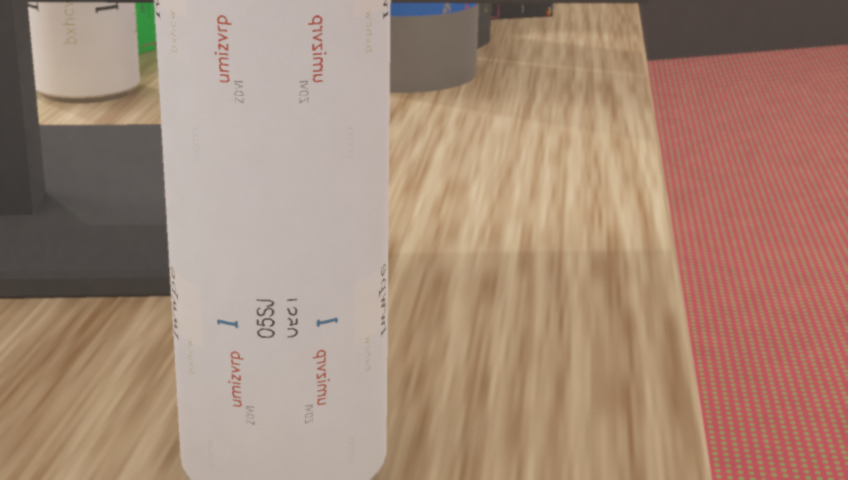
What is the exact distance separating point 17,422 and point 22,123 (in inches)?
5.69

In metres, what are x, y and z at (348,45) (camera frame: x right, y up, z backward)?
(-0.016, 0.042, -0.288)

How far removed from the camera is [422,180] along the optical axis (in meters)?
0.56

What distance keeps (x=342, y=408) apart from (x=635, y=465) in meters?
0.09

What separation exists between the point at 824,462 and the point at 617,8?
4.070 feet

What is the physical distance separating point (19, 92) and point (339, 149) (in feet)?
0.71

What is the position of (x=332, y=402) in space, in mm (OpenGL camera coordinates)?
(-22, -39, -317)

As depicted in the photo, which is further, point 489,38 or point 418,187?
point 489,38

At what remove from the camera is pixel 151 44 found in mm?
758

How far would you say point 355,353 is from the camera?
1.039 ft

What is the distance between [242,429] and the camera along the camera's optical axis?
0.32 meters

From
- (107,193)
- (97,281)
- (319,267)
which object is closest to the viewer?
(319,267)

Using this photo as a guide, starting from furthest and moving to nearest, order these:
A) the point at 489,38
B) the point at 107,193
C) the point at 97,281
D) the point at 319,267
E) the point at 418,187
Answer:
the point at 489,38
the point at 418,187
the point at 107,193
the point at 97,281
the point at 319,267

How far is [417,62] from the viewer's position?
68.3 cm

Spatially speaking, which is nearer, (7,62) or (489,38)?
(7,62)

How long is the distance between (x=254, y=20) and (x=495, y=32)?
1.815ft

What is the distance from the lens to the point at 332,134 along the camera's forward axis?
292 mm

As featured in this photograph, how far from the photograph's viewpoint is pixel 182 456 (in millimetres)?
337

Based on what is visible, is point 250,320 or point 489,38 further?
point 489,38

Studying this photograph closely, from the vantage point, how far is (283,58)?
0.924 feet

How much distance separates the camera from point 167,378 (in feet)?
1.29

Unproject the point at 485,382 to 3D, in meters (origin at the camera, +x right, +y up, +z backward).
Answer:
(0.018, -0.042, -0.394)
